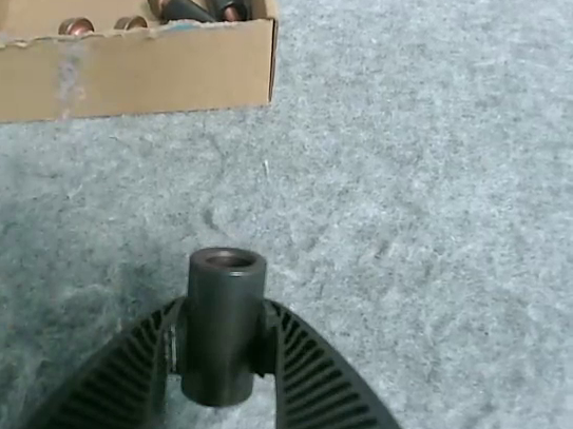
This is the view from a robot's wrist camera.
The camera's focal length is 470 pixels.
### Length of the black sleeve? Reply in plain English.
About 3.9cm.

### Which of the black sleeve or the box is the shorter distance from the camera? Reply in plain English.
Looks like the black sleeve.

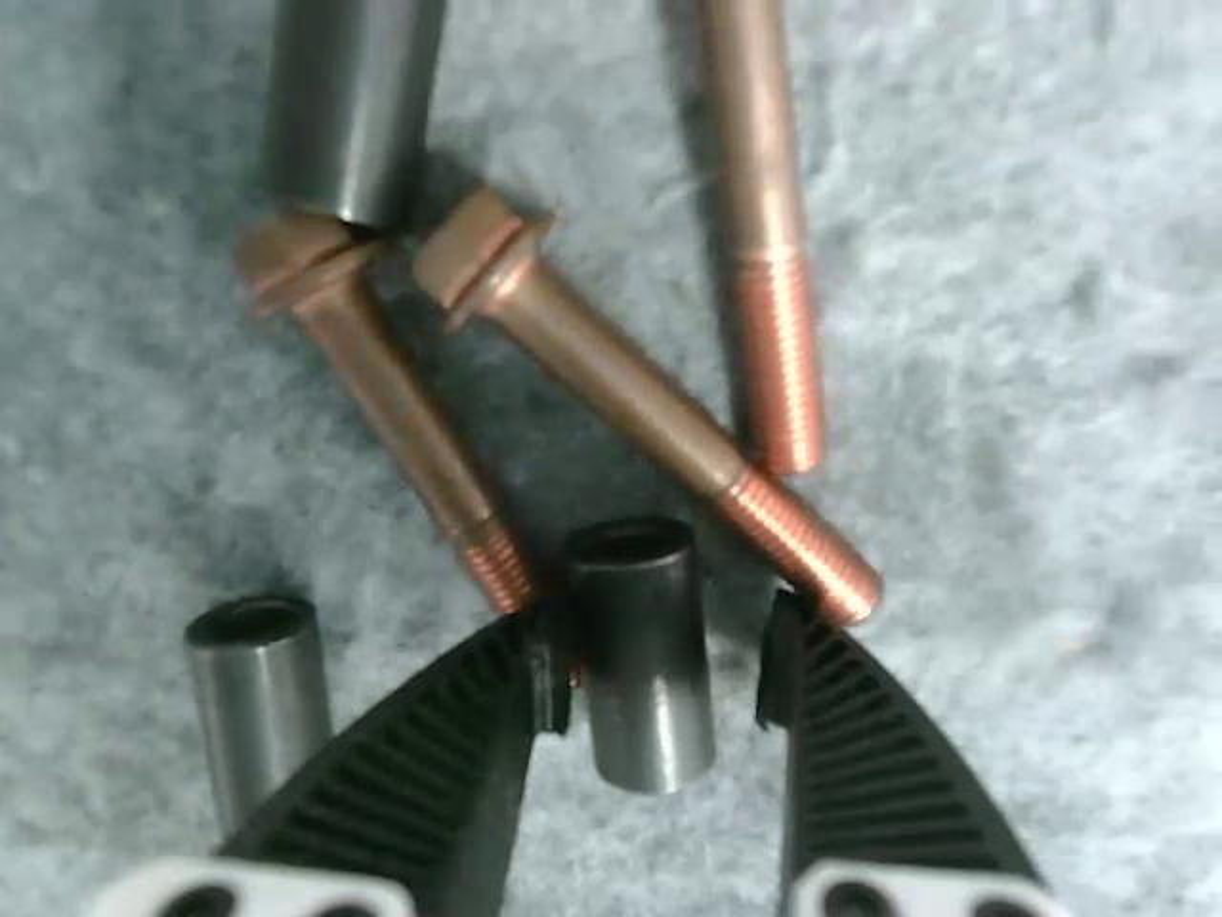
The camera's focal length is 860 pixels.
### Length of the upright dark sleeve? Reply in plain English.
About 3.7cm.

